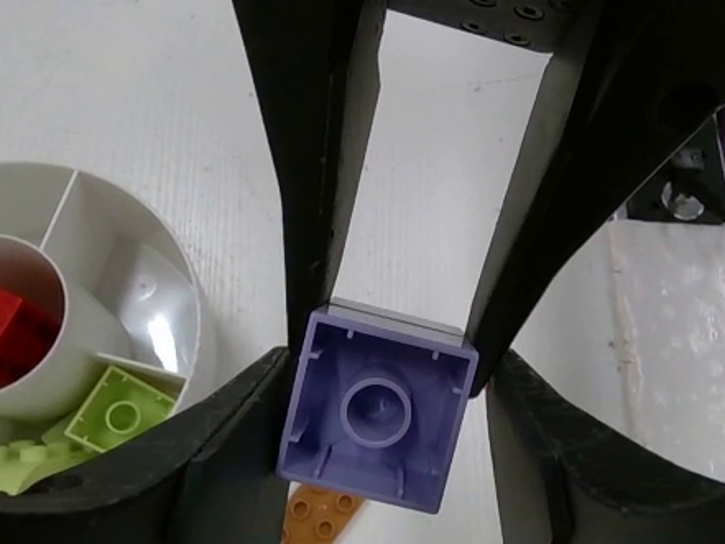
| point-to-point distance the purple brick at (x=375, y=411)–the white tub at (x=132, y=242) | 0.26m. |
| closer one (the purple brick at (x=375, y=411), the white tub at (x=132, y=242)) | The purple brick. |
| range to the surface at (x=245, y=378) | 0.12m. |
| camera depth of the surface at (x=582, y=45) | 0.10m. |
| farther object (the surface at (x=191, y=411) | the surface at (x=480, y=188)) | The surface at (x=480, y=188). |
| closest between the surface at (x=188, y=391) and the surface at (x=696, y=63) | The surface at (x=696, y=63). |
